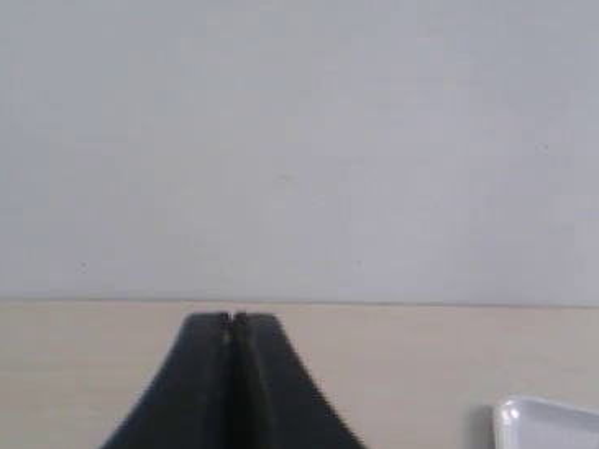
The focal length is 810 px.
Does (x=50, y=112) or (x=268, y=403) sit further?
(x=50, y=112)

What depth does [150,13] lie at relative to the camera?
61.4cm

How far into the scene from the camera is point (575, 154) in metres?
0.732

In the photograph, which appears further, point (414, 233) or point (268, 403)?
point (414, 233)

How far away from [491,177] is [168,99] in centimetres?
29.3

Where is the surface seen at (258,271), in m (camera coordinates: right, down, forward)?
(-0.038, 0.042, 0.739)

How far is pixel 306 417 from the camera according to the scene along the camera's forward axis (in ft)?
0.291

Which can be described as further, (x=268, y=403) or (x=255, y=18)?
(x=255, y=18)

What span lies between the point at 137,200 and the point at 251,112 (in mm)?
126

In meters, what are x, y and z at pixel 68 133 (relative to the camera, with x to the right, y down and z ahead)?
(-0.191, -0.075, 0.650)

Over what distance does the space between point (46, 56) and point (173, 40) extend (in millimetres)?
101

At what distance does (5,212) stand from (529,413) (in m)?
0.450

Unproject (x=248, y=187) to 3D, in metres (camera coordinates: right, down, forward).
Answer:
(-0.044, -0.032, 0.698)

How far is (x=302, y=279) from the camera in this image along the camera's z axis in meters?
0.750

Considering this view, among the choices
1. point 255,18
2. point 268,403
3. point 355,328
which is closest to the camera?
point 268,403

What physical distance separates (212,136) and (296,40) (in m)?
0.107

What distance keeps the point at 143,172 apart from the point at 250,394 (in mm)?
600

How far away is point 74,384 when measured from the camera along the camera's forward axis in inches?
24.19

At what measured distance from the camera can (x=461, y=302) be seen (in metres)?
0.789

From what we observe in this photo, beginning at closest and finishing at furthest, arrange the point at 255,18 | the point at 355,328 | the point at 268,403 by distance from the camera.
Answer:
the point at 268,403, the point at 255,18, the point at 355,328

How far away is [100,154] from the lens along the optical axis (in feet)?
2.177

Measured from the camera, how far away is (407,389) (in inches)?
26.02

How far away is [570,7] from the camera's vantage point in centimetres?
66.5
